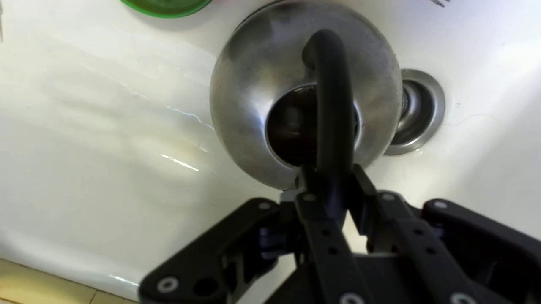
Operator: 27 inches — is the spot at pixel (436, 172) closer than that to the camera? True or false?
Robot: True.
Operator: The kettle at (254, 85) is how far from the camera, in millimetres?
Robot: Around 204 millimetres.
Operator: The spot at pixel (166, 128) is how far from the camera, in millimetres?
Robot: Around 377 millimetres.
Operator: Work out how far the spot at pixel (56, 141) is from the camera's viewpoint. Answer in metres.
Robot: Around 0.380 metres.
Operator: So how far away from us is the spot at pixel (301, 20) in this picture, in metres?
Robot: Around 0.194 metres.
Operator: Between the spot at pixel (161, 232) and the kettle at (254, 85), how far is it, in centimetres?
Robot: Around 31.5 centimetres.
